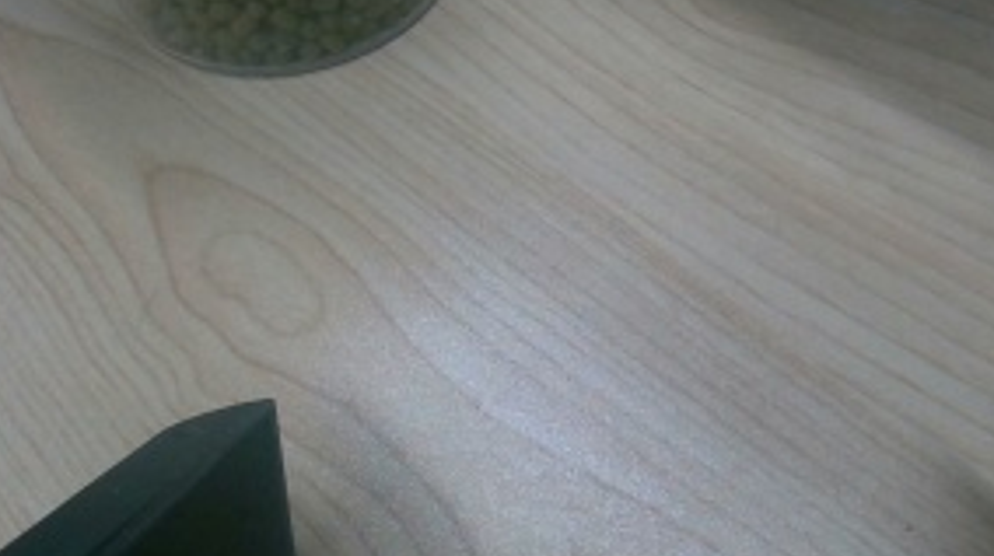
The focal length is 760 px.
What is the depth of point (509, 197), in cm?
10.6
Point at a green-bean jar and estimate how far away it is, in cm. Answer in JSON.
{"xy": [243, 15], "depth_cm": 10.9}
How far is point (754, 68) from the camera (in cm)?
11.8
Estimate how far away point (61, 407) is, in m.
0.09
